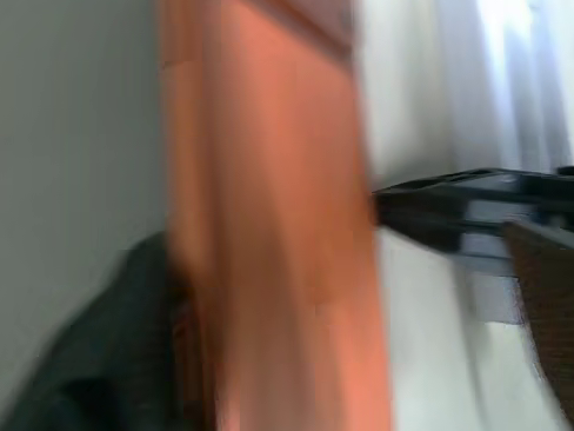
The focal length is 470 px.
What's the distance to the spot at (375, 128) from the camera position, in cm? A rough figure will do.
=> 17 centimetres
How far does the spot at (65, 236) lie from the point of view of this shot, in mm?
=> 84 millimetres
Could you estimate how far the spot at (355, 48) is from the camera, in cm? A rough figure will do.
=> 14 centimetres
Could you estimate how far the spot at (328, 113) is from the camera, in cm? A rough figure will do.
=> 12 centimetres
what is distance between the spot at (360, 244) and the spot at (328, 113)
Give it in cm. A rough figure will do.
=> 4 centimetres
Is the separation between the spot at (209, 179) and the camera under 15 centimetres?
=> Yes
